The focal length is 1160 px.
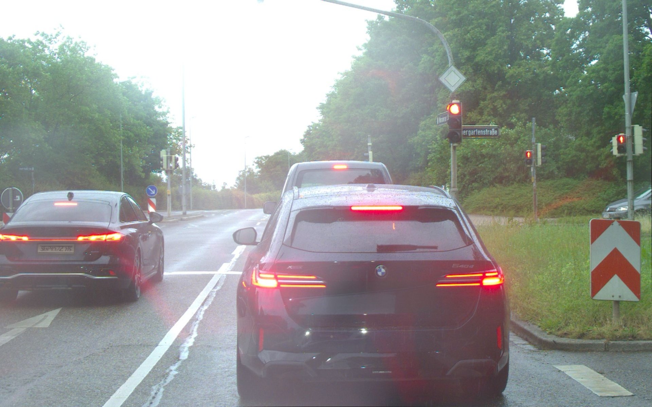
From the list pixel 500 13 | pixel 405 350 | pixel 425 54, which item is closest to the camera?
pixel 405 350

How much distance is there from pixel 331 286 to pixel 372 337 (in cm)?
41

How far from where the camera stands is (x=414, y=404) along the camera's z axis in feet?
23.9

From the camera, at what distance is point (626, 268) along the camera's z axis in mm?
10761

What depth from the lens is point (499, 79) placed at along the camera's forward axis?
6472 centimetres

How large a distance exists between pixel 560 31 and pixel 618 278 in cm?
5503

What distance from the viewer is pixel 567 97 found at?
198 feet

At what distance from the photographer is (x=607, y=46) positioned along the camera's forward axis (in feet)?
177

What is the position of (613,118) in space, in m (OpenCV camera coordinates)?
(12.75, -3.55, 51.25)

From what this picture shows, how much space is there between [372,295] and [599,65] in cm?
4660

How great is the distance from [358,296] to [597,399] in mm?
1687

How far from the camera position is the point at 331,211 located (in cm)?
736

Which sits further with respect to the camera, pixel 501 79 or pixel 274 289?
pixel 501 79

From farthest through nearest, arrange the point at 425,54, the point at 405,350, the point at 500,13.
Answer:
the point at 425,54, the point at 500,13, the point at 405,350

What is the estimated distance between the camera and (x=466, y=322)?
7372mm

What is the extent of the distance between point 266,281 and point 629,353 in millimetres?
2311

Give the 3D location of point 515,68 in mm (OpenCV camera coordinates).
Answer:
(10002, -6817, 60816)

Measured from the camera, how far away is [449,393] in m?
7.36

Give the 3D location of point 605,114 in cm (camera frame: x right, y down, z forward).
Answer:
(1260, -377, 5211)

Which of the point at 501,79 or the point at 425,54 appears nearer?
the point at 501,79

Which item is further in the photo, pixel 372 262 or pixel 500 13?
pixel 500 13

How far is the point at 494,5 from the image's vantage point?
6212 cm

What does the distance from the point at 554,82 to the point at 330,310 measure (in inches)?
2211
